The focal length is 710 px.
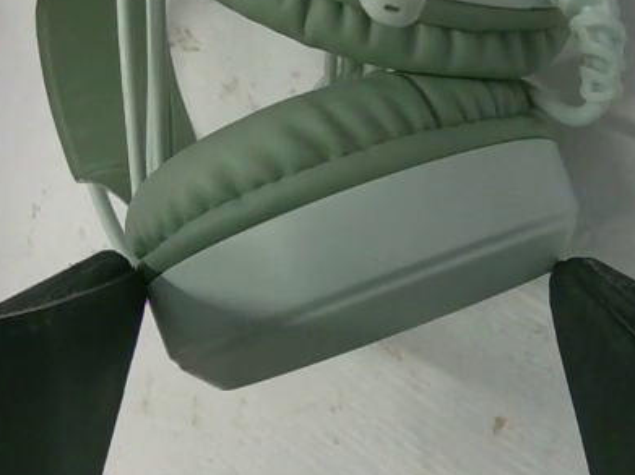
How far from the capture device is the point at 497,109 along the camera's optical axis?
0.130m

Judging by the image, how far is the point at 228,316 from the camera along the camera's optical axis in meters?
0.123

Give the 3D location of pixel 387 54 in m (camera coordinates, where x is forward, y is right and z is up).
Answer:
(0.120, 0.012, 0.032)

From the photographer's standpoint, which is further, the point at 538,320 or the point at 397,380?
the point at 397,380

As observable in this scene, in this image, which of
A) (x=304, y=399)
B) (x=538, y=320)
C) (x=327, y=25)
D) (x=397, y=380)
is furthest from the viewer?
(x=304, y=399)

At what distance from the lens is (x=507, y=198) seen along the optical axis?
0.403 ft

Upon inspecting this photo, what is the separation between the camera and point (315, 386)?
0.257 m

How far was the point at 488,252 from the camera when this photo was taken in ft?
0.401

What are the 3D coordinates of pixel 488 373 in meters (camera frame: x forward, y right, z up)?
(0.207, 0.050, -0.040)

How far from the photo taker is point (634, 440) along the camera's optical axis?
108 millimetres

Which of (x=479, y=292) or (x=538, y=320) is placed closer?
(x=479, y=292)

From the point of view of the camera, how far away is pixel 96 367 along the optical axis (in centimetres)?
12.8

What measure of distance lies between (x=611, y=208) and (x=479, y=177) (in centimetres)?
7.1

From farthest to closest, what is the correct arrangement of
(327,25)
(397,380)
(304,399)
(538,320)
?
(304,399) → (397,380) → (538,320) → (327,25)

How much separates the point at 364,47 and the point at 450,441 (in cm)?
14.2

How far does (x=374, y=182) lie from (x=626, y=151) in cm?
8.7

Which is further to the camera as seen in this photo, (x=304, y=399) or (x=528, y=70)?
(x=304, y=399)

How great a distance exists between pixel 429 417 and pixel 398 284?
0.387 ft

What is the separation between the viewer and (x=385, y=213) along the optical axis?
117 mm

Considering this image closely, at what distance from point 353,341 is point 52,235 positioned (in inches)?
11.25

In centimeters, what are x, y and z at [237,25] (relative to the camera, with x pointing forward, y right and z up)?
(25.8, -2.9, 7.9)

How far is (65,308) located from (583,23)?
0.099 metres

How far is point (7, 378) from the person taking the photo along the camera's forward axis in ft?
0.318
